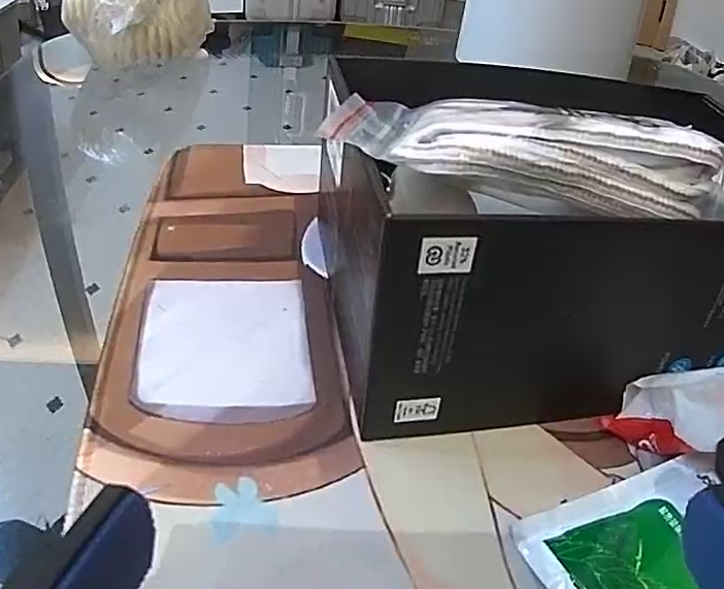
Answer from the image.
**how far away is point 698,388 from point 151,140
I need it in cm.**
Somewhere around 29.6 cm.

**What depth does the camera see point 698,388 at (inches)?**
The depth is 6.1 in.

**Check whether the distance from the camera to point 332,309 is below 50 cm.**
yes

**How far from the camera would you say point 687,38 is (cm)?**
I'd estimate 230.5 cm.

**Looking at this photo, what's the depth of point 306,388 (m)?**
0.193 m from the camera.

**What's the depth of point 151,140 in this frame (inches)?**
Its depth is about 13.1 in.

